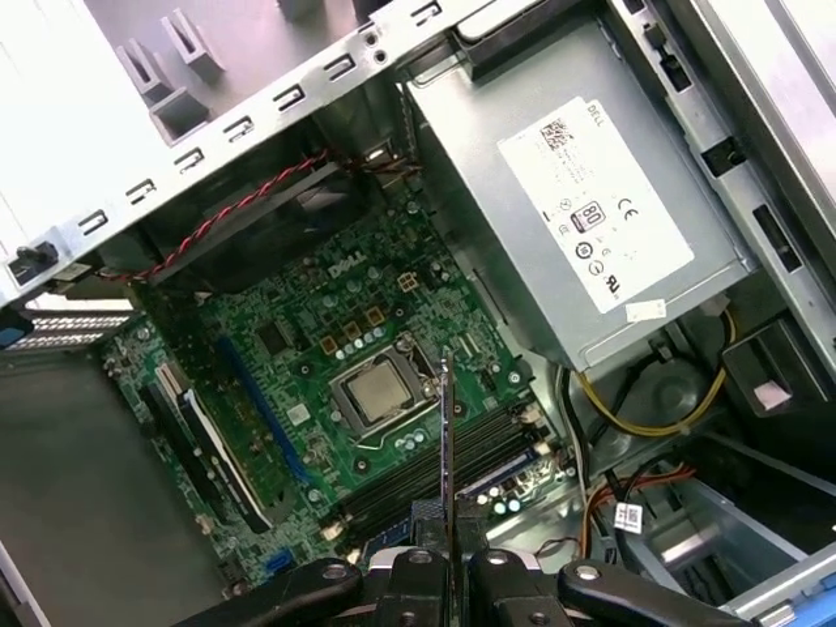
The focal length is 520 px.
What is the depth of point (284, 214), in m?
0.24
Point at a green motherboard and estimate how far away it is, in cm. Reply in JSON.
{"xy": [308, 366], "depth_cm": 35.0}
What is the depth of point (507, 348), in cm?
34.6
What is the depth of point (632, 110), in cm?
20.0
